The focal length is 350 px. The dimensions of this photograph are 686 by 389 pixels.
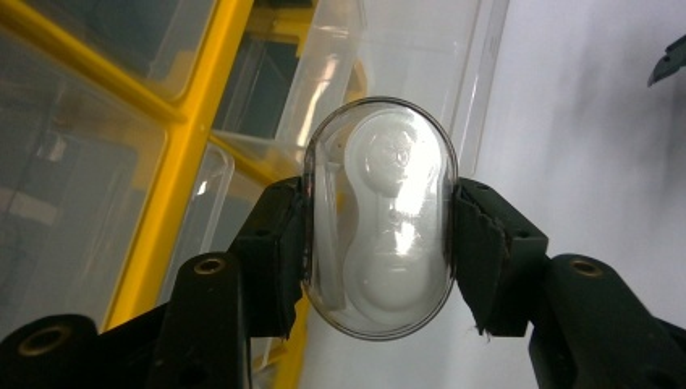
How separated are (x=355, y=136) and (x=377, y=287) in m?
0.034

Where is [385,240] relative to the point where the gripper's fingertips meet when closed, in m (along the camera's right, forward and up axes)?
(0.000, -0.034, -0.003)

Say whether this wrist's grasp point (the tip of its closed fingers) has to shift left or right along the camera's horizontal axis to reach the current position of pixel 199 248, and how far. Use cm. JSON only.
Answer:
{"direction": "left", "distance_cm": 7.1}

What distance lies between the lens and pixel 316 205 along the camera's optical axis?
80 mm

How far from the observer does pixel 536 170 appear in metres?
0.310

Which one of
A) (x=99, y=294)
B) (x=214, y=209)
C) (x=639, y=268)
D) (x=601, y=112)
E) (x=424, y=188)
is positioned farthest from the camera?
(x=601, y=112)

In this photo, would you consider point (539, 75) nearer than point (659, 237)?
No

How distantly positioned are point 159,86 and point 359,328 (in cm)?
11.6

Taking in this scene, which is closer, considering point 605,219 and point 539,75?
point 605,219

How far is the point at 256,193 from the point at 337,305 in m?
0.139

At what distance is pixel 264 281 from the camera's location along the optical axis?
0.071m

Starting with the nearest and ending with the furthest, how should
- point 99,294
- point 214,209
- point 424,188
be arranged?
point 424,188 < point 99,294 < point 214,209

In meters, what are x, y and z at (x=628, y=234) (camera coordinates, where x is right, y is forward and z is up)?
(0.233, 0.284, -0.032)

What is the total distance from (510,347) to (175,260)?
0.265 metres

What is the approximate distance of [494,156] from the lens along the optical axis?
32.0cm

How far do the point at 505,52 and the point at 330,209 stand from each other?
0.339 metres

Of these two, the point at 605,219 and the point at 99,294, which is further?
the point at 605,219

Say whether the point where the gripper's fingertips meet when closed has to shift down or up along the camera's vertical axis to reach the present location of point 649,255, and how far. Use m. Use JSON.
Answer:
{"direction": "down", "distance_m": 0.041}

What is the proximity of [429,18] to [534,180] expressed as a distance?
0.198 metres

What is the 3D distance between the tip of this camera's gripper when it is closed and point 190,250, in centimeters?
8.2

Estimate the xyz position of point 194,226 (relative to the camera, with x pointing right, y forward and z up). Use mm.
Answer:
(-62, 148, -13)

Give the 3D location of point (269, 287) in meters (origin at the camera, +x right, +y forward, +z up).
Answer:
(-0.015, 0.071, -0.019)

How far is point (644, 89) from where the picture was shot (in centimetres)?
30.7

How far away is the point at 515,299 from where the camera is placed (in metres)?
0.066

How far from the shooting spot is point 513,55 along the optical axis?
1.113ft

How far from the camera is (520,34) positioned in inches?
13.49

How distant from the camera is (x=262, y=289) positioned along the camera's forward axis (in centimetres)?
7.2
